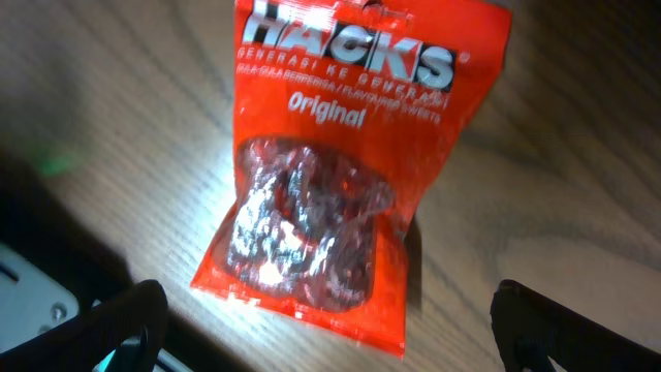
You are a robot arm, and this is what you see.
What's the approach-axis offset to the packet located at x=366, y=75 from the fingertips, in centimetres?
6.5 centimetres.
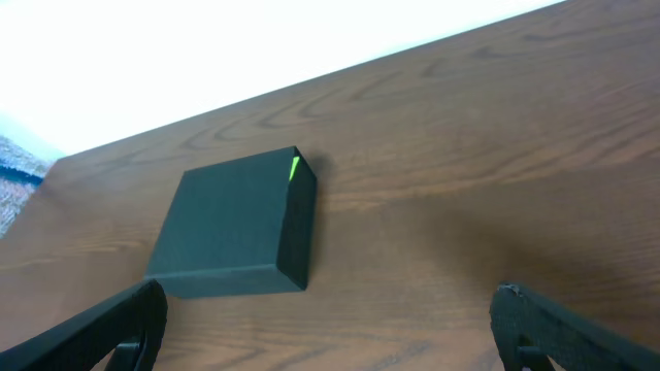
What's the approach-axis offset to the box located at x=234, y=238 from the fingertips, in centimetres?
27.8 centimetres.
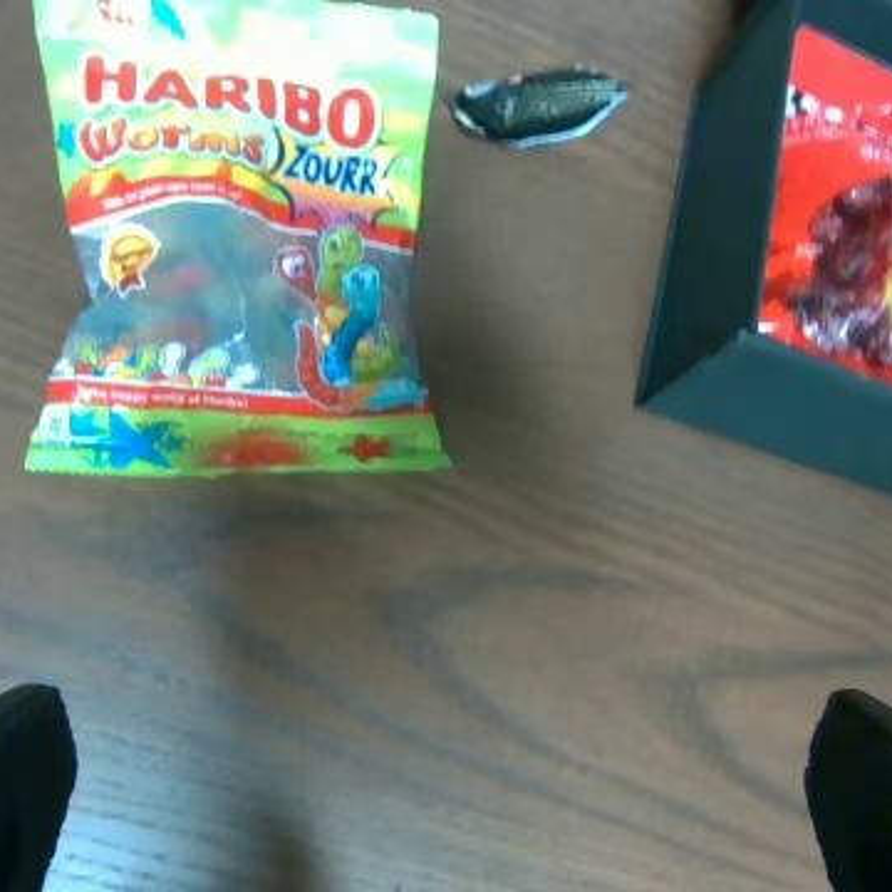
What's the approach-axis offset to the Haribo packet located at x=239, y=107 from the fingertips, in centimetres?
24.1 centimetres.
